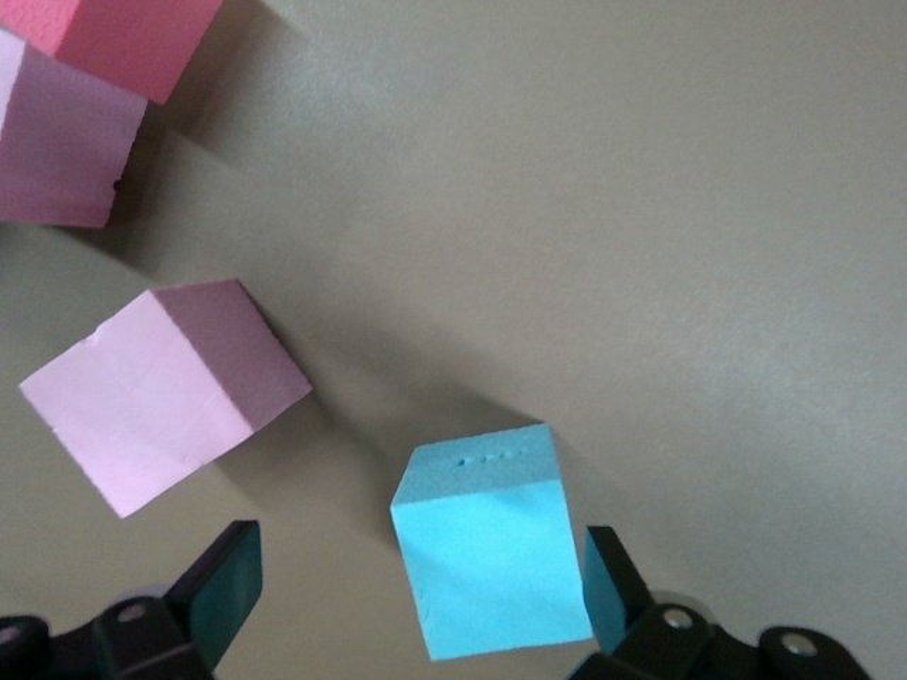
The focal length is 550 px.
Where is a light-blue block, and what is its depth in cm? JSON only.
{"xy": [479, 503], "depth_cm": 18.4}
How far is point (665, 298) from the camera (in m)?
0.225
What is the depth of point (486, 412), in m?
0.239
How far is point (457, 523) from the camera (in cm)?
18.6
